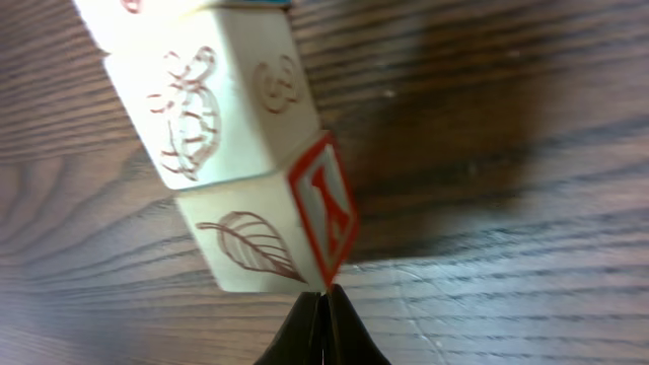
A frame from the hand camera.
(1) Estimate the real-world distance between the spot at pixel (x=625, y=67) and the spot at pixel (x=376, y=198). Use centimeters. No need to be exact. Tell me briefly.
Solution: Approximately 6 centimeters.
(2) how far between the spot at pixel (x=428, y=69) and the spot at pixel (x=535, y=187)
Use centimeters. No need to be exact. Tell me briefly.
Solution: Somewhere around 4 centimeters.
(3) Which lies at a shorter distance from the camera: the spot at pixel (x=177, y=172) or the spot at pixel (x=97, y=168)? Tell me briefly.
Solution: The spot at pixel (x=177, y=172), by the look of it.
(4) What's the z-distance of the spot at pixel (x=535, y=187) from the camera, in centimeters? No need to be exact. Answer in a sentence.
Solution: Its depth is about 8 centimeters.
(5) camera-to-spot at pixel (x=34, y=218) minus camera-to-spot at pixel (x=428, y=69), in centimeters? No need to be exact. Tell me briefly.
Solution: Just about 9 centimeters.
